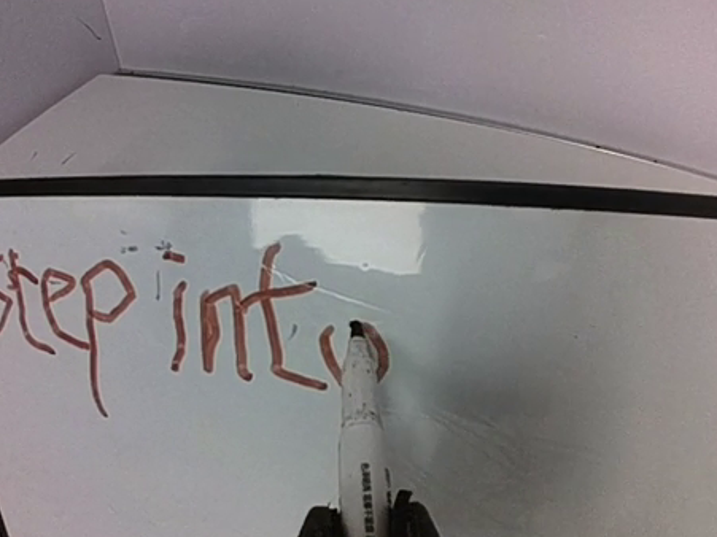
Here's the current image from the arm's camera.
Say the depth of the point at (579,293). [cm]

13.4 cm

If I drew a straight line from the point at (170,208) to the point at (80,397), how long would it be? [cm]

7.3 cm

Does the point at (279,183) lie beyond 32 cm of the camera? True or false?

false

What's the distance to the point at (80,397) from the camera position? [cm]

15.8 cm

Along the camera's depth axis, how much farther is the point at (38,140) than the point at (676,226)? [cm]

45.6 cm

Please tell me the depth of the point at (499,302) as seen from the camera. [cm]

13.6 cm

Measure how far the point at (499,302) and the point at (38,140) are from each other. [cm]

64.0 cm

